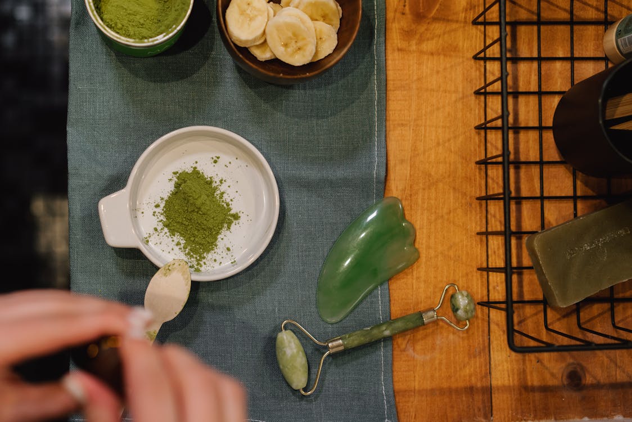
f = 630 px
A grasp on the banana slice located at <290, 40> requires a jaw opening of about 4 centimeters.
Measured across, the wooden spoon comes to 3 centimeters.
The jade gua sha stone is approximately 5 centimeters in width.
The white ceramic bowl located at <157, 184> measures 11 centimeters across.
